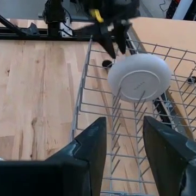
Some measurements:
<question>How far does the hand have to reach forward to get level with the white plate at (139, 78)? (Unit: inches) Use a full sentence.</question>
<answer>The forward distance from the fingertips along the gripper's pointing direction to the white plate at (139, 78) is 15.9 inches.</answer>
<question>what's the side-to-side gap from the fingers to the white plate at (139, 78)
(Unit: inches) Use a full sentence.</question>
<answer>To line the gripper up with the white plate at (139, 78), it needs to move 3.2 inches right.</answer>
